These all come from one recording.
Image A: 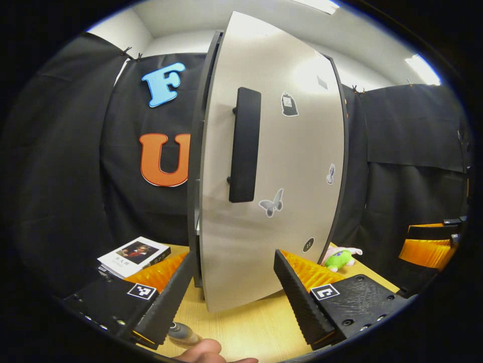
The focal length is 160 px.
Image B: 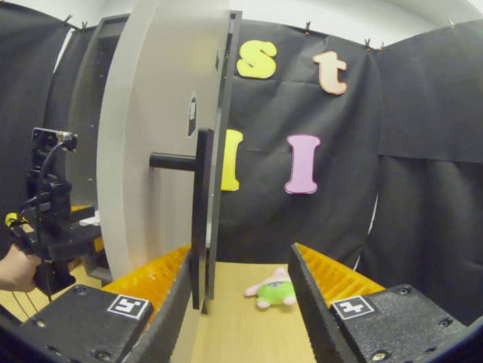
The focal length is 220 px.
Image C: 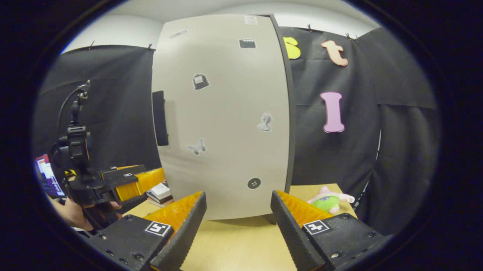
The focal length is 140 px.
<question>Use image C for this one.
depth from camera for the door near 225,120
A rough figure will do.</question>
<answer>0.30 meters.</answer>
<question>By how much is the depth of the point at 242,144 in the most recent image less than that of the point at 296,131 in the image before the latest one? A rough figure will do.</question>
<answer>0.61 meters.</answer>
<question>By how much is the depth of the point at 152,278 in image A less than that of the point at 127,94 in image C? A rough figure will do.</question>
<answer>0.59 meters.</answer>
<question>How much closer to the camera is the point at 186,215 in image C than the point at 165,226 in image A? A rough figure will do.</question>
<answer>0.64 meters.</answer>
